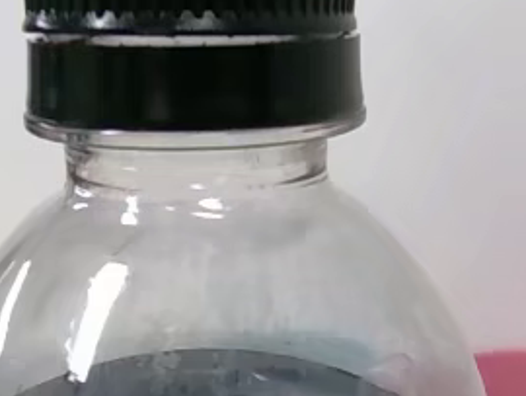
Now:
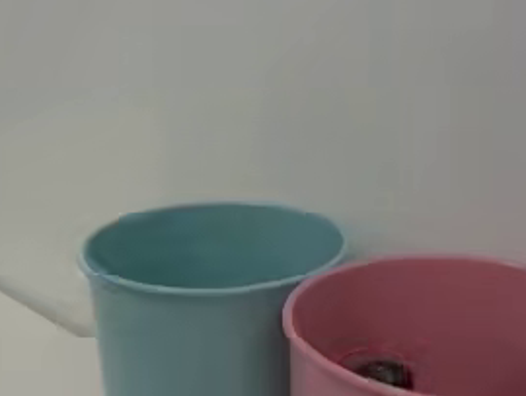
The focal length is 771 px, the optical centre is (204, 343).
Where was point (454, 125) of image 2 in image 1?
[460, 227]
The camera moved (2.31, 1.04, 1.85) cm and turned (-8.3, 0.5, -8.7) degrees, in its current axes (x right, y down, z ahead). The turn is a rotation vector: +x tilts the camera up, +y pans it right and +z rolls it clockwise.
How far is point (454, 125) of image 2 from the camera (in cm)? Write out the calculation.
Match in image 1: (460, 227)
Lens distortion: small
Corrected for the turn = (460, 227) rotated by (8.3, -0.5, 8.7) degrees = (484, 152)
Parallax in x = 484 - 454 = 30 px
Pixels from centre = 484 - 204 = 280 px
Depth = (focal length · move right - pixels from centre · move ahead) / parallax = (771 · 2.31 - 280 · 1.85) / 30 = (1781.01 - 518) / 30 = 1263.01 / 30 = 42.1 cm
